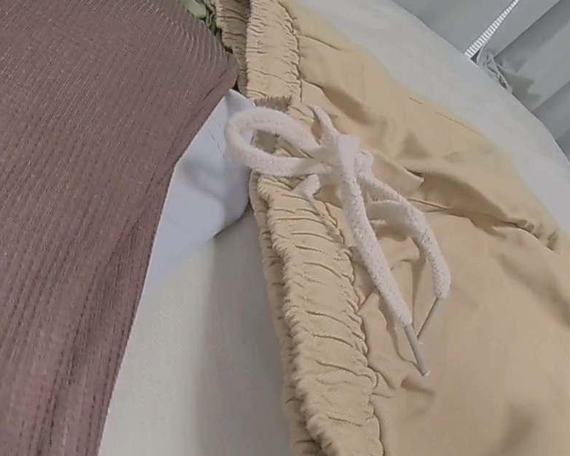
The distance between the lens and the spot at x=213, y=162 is 6 inches.
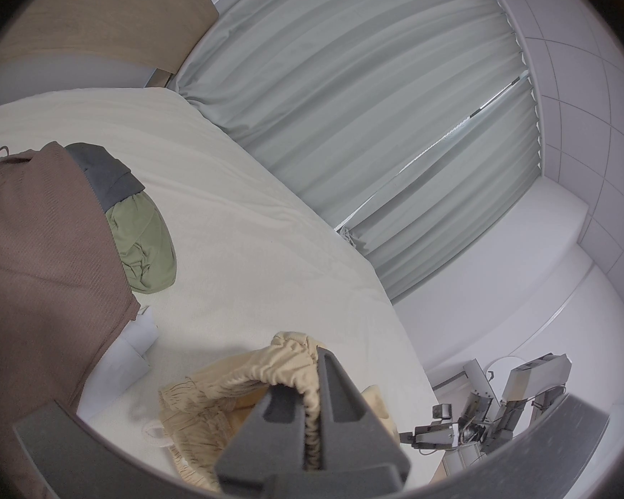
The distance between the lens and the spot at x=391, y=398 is 17 inches.
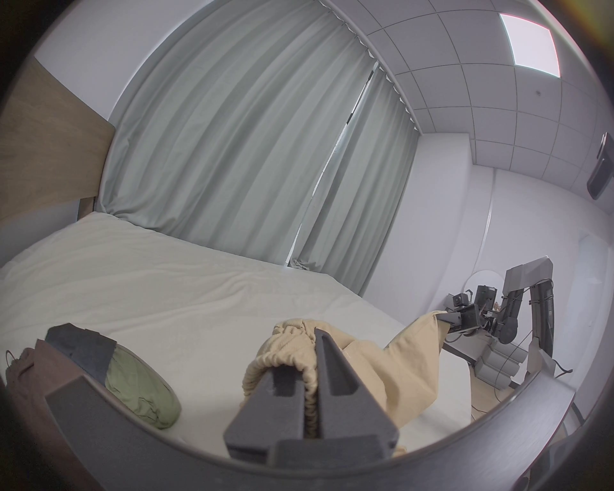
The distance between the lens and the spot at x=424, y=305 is 70 inches.
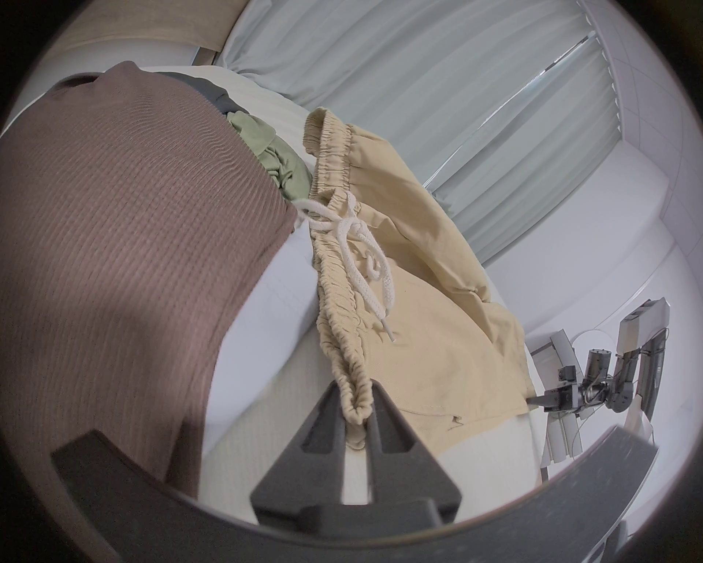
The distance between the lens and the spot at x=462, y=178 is 45 inches.
